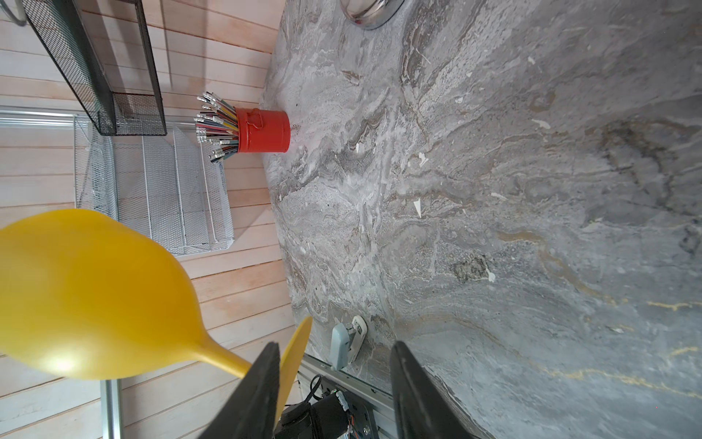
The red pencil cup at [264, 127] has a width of 11.0 cm.
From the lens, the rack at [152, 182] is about 61.5 cm away.
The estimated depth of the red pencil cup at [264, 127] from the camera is 54.0 cm.
